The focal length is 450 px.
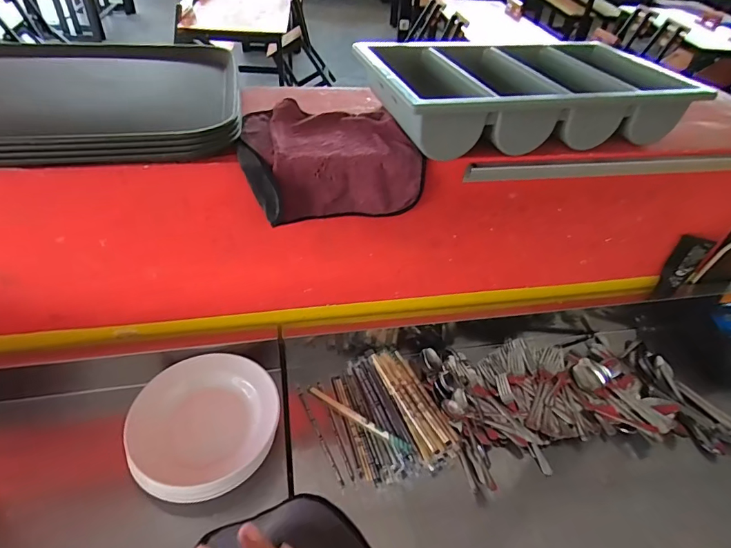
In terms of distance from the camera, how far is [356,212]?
0.694m

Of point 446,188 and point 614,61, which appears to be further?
point 614,61

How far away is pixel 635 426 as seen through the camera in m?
0.793

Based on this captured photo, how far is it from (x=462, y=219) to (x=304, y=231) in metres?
0.265

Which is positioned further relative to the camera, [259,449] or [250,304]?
[250,304]

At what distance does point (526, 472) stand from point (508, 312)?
0.311 metres

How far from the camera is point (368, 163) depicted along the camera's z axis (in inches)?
25.35

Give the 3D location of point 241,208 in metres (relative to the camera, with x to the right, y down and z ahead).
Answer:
(-0.181, -0.096, 0.661)

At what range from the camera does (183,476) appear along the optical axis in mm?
659

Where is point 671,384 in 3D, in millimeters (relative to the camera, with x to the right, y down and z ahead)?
(602, 217, 878)

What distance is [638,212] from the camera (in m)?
0.807

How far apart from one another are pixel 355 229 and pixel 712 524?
2.607ft

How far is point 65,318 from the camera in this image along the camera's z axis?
0.747 m

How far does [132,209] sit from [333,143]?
300mm

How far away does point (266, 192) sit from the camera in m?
0.629

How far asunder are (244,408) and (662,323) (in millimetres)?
873

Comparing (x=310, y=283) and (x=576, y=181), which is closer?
(x=576, y=181)

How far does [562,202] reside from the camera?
753 millimetres

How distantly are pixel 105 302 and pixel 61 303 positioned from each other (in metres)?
0.066

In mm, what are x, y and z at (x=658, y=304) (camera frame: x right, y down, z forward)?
(623, 65, 952)

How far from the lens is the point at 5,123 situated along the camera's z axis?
2.581 feet
